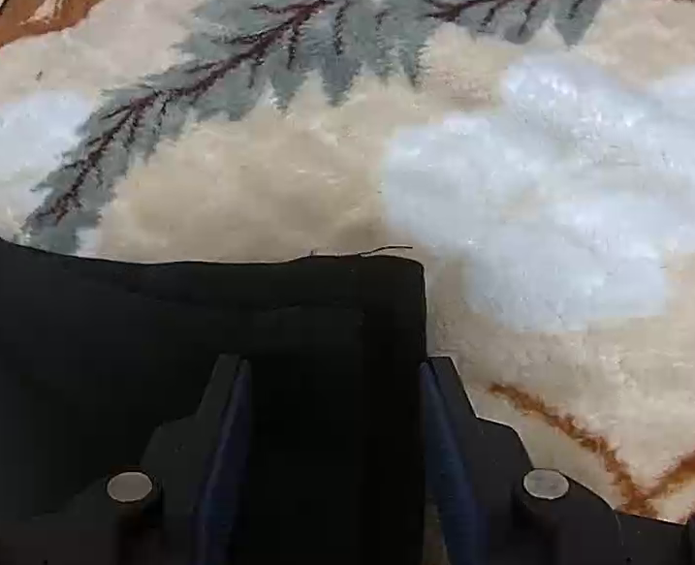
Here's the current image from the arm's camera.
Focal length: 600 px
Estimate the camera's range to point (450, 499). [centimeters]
That's 9.0 cm.

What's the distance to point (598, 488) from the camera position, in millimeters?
Maybe 118 mm.

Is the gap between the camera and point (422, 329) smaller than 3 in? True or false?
false

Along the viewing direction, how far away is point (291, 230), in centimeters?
Depth: 15.7 cm.

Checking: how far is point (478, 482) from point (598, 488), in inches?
2.0 in or so.

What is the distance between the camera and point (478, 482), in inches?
That's 3.3 in.

